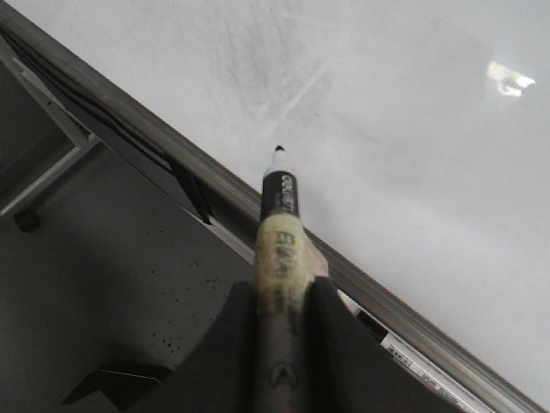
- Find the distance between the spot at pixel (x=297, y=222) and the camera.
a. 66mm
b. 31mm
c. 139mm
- c
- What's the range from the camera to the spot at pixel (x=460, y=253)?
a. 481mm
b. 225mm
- b
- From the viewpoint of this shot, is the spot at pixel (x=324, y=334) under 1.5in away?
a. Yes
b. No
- b
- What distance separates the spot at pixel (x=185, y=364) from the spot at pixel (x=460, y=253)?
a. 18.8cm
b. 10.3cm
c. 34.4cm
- a
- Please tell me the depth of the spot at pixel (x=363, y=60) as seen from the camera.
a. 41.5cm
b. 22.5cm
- b
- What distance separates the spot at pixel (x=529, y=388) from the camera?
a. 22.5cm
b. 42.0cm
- a
